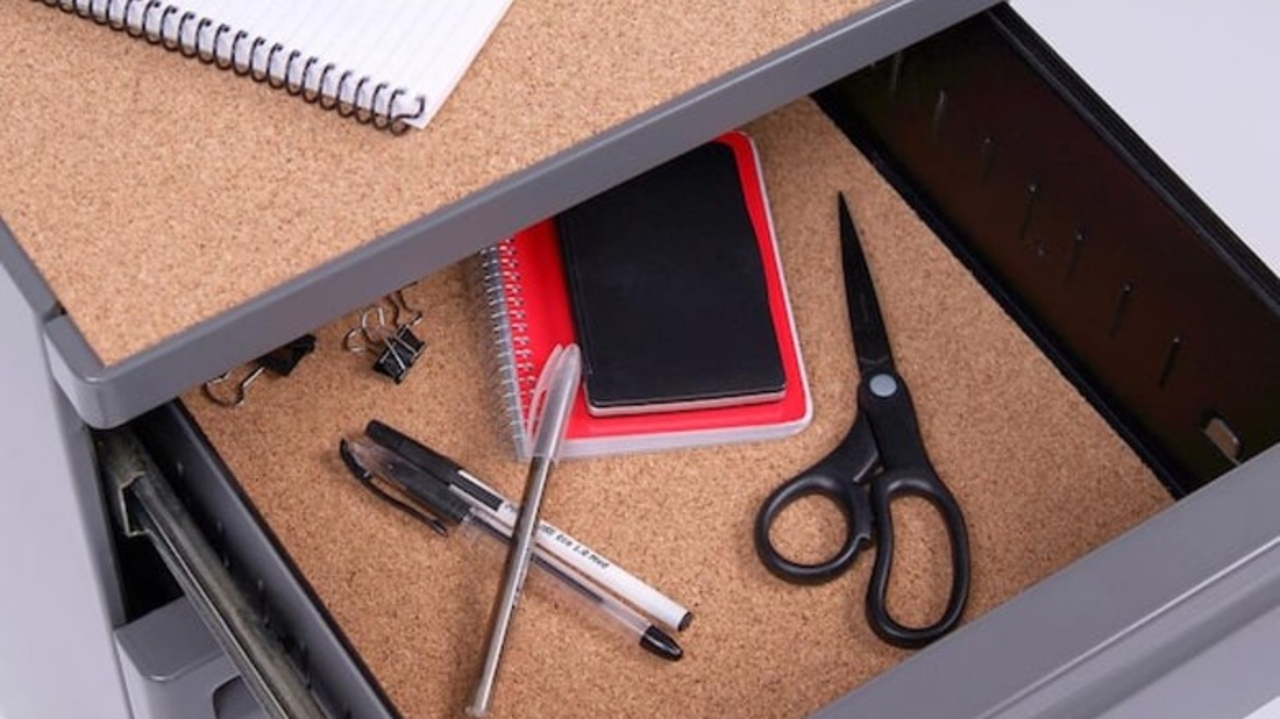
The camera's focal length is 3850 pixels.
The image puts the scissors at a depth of one hundred forty-seven centimetres.
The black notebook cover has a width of nine centimetres.
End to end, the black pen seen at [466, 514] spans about fifteen centimetres.
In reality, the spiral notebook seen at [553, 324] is twelve centimetres wide.
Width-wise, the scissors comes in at six centimetres.
